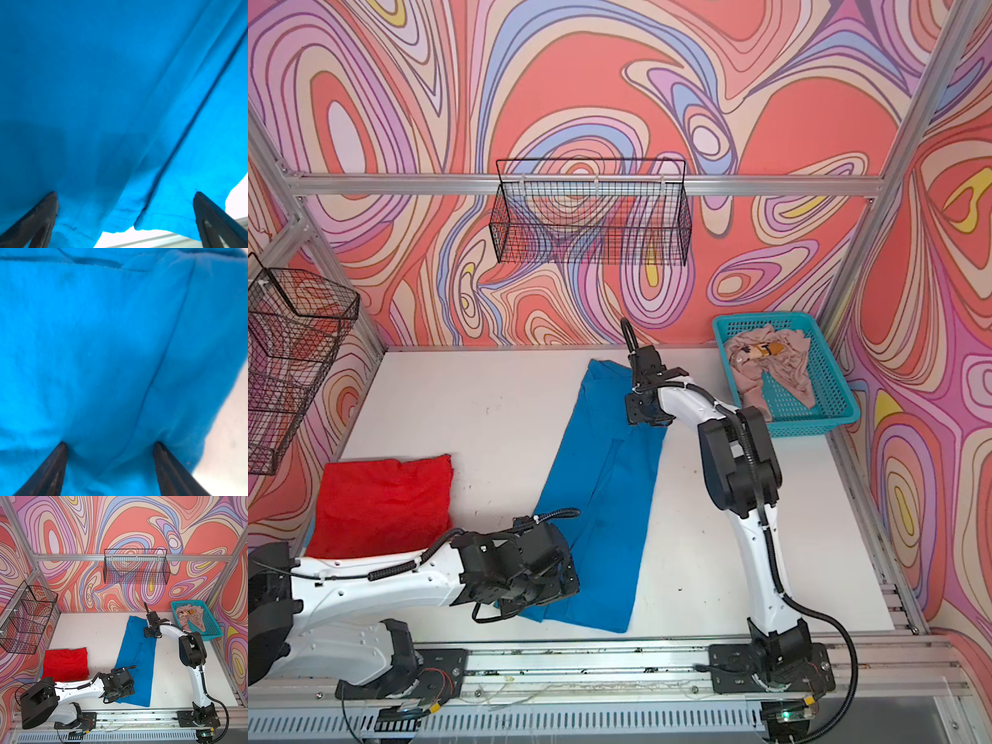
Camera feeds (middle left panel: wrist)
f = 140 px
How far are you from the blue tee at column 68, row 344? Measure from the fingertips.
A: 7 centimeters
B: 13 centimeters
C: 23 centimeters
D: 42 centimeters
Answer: A
